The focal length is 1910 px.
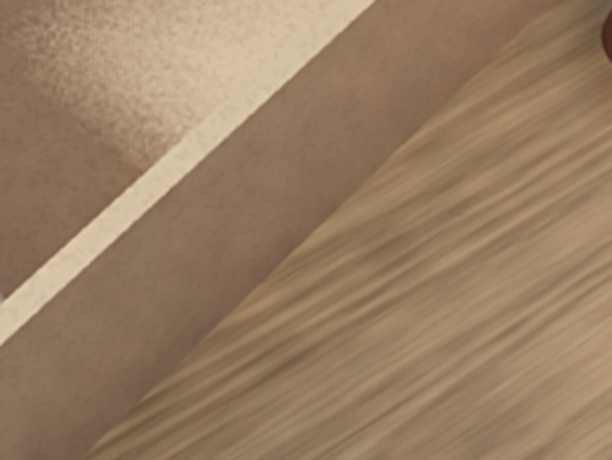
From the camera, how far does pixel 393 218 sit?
657 mm

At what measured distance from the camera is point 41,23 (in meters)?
0.664

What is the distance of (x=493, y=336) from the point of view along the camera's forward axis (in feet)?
2.113

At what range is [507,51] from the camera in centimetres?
69.2

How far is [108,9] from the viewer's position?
26.39 inches
